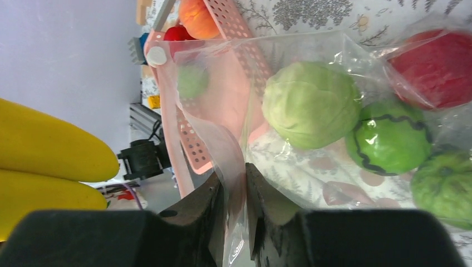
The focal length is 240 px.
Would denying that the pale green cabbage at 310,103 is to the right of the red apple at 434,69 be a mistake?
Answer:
no
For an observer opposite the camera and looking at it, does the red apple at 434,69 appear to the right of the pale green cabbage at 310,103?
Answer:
no
